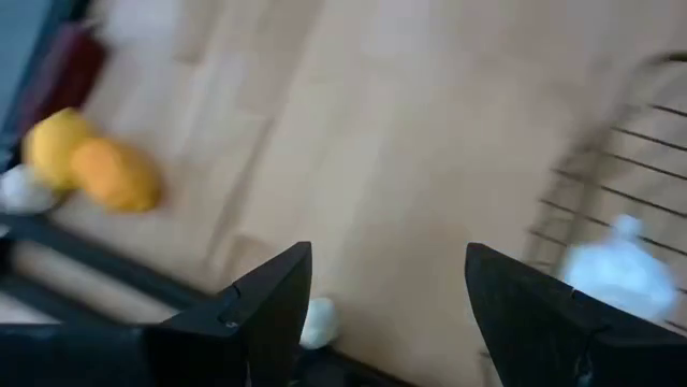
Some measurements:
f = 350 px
(1) At what distance from the camera does the spot at (627, 128) appear in cm?
Solution: 26.4 centimetres
(2) Which one's further back, the spot at (540, 88) or the spot at (275, 326)?
Solution: the spot at (540, 88)
(3) How far does the spot at (601, 40) lie from the point of view of this shot in cm?
Solution: 27.2 centimetres
(4) Quick check: how far is the spot at (335, 77) from the spot at (294, 60) in cm?
Solution: 4.2 centimetres
(5) what is distance of the spot at (294, 60) to the camera
[cm]
Solution: 31.2 centimetres
(6) What distance separates the spot at (335, 77) from the camera in cm?
Solution: 30.4 centimetres
(7) Along the viewing direction, how far away is the spot at (101, 290) in cm?
Solution: 32.2 centimetres
(8) how far is the spot at (540, 88) from the spot at (601, 40) in real life
[cm]
Solution: 6.0 centimetres
